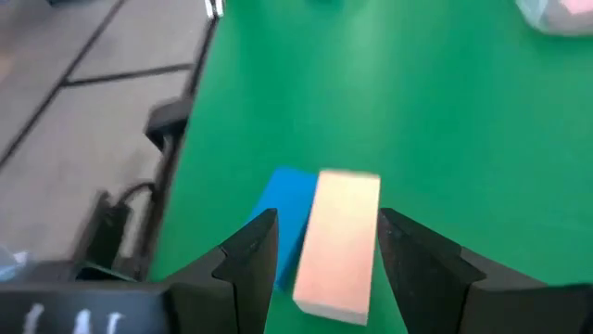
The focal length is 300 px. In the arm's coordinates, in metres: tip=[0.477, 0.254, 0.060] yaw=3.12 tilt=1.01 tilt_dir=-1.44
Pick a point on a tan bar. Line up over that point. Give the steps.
Tan bar: at (338, 243)
Spot straight below the gripper: (334, 240)
Gap right in the image ~ 0.001 m
Gap up in the image ~ -0.001 m
Image right, in the arm's axes = (cos(yaw), sin(yaw)) = (cos(3.12), sin(3.12)) = (-1.000, 0.022)
Image up, in the arm's axes = (-sin(yaw), cos(yaw)) = (-0.022, -1.000)
Move = gap right * image right + gap up * image up = 0.001 * (-1.000, 0.022) + (-0.001) * (-0.022, -1.000) = (-0.001, 0.001) m
Target = tip + move = (0.477, 0.254) + (-0.001, 0.001) = (0.476, 0.255) m
Length of the move = sqrt((-0.001)**2 + 0.001**2) = 0.001 m
Lined up before moving (within 0.02 m)? 0.001 < 0.02, so yes
